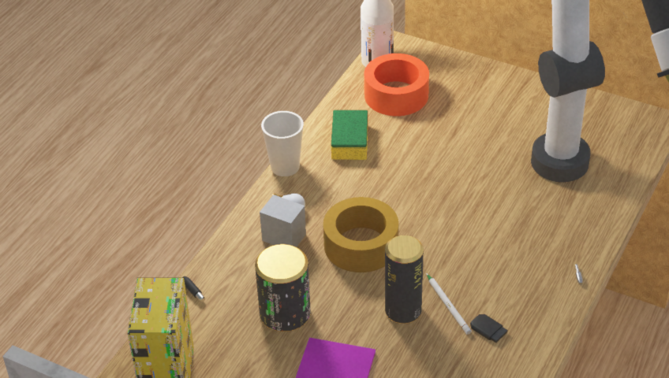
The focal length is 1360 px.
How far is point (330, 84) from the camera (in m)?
3.304
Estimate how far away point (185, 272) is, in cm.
202.7
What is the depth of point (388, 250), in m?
1.864
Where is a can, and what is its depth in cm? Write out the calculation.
Pixel: (283, 287)
Opposite edges: (280, 245), (285, 331)
Span in the image = √((285 - 280)² + (331 - 245)²) = 86 px
Actual span ≈ 12.6 cm
Depth = focal length × actual span / span in the image = 1360 × 12.6 / 86 = 199.3 cm
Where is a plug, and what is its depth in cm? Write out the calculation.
Pixel: (488, 327)
Opposite edges: (474, 319), (502, 336)
Span in the image = √((502 - 474)² + (336 - 319)²) = 33 px
Actual span ≈ 4.7 cm
Depth = focal length × actual span / span in the image = 1360 × 4.7 / 33 = 193.7 cm
